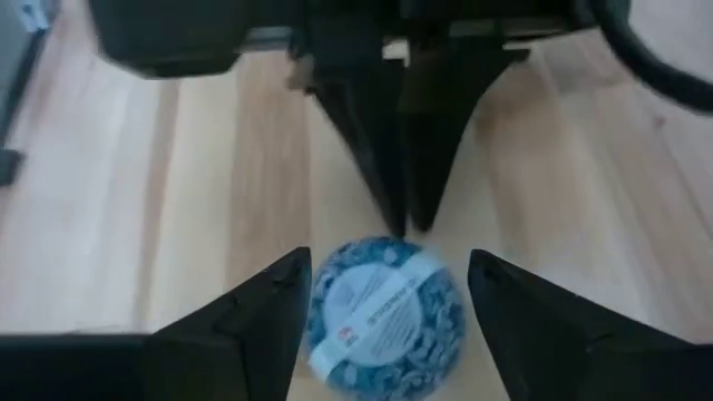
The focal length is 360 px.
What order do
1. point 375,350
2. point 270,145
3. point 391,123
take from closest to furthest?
point 375,350 → point 391,123 → point 270,145

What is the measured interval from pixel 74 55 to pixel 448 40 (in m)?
0.331

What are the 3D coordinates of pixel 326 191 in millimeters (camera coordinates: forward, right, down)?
(189, -15, -6)

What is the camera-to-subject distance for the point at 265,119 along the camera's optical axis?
21.9 cm

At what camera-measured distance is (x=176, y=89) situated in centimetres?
25.1

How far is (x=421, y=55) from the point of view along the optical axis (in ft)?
0.406

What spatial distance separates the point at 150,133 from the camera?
24.1 centimetres

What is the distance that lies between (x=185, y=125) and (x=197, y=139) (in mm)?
18

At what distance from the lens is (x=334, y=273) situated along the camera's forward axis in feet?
0.382

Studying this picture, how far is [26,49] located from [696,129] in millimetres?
480

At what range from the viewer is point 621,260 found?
14.4 centimetres

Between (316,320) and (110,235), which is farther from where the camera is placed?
(110,235)

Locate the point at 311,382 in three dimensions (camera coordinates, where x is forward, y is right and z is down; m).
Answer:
(0.155, -0.019, 0.077)

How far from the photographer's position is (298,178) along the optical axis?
19.7 cm

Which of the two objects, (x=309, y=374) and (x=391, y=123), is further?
(x=309, y=374)

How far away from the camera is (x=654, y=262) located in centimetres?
14.1

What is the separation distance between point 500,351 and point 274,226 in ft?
0.427

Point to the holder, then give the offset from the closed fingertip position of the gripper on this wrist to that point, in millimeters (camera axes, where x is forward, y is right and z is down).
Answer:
(383, 312), offset (-1, -2, 14)
